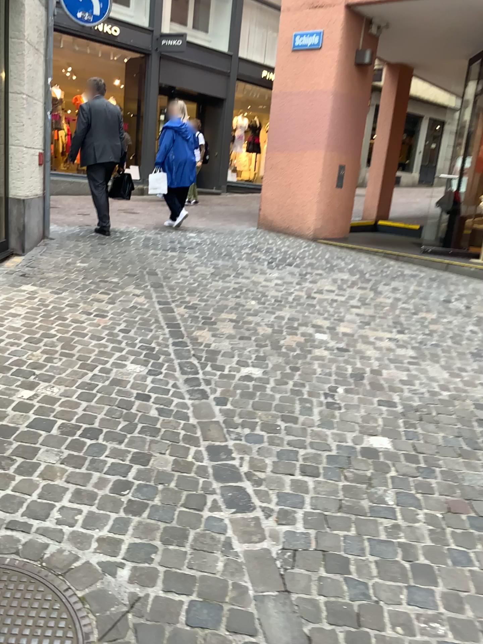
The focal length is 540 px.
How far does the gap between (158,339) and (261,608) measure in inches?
83.3

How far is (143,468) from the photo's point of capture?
223cm

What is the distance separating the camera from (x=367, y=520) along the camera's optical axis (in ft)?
6.77

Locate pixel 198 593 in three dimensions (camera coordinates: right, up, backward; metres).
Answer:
(-0.13, -0.87, -1.67)

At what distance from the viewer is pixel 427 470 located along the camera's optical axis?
94.3 inches

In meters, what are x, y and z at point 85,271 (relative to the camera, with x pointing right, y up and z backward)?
(-1.39, 0.39, -4.84)

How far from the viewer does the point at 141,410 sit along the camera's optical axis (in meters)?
2.66

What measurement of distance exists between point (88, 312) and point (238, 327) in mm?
1083

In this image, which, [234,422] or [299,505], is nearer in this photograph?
[299,505]

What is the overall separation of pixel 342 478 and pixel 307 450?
9.2 inches

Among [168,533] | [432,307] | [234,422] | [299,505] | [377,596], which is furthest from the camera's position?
[432,307]

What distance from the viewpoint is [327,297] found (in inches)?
190

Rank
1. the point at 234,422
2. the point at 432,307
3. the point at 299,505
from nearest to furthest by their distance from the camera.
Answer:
the point at 299,505 < the point at 234,422 < the point at 432,307

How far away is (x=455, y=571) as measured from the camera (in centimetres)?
185

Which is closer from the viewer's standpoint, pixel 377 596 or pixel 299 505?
pixel 377 596

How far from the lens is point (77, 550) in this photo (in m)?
1.77

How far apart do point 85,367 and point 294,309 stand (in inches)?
76.9

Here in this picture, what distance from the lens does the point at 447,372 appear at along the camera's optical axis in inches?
135

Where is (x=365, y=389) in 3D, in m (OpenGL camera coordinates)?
(0.72, -0.43, -3.12)

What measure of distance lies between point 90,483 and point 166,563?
49cm

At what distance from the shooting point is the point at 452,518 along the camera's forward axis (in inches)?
82.8

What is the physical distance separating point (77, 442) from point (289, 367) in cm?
144
